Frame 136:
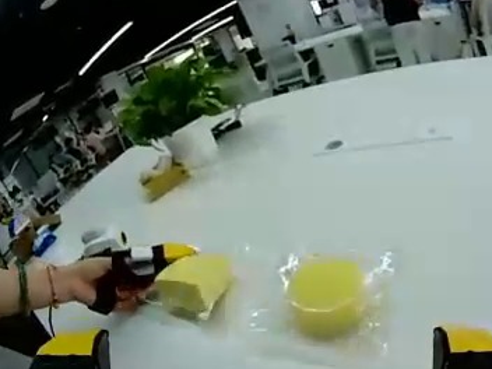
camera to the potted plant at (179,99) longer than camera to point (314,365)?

yes

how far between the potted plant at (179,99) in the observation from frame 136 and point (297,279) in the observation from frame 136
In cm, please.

It's about 64.9 cm.

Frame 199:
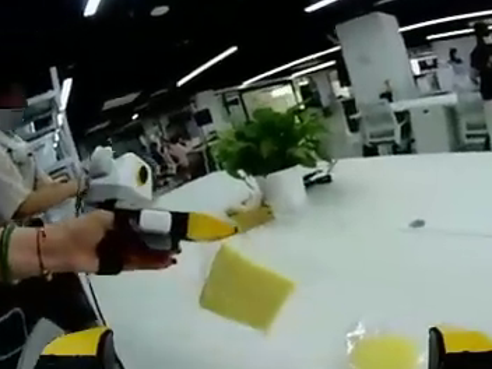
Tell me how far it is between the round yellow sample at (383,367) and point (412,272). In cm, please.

They're about 23.4 cm apart.

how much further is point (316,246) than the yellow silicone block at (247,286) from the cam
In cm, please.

The gap is 34.9 cm.

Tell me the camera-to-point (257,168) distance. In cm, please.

About 89.4 cm from the camera.

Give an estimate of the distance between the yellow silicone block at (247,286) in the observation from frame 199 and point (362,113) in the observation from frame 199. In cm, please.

Approximately 378.8 cm.

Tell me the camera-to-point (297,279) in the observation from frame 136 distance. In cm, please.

I'd estimate 29.3 cm.

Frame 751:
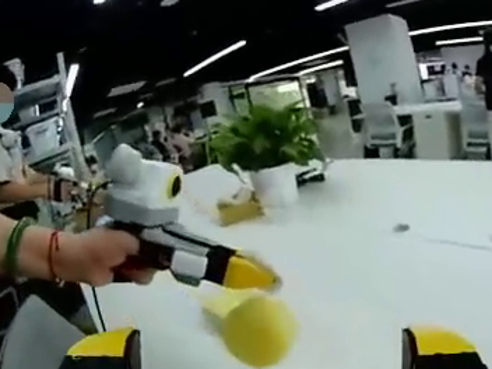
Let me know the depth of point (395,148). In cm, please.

Its depth is about 321.1 cm.

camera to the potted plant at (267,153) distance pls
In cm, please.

It's about 88.2 cm away.

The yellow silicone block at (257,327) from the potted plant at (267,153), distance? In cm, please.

About 66.0 cm, straight-line.

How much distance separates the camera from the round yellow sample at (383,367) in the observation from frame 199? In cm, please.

It's about 24.1 cm away.

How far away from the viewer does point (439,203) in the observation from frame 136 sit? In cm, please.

The camera is 32.8 cm from point (439,203) in the observation from frame 136.

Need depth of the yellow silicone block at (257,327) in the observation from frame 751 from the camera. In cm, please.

I'd estimate 26.8 cm.

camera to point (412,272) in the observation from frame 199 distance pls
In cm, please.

Maybe 42.4 cm.

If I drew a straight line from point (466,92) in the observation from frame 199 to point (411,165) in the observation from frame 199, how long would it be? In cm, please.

The distance is about 239.4 cm.

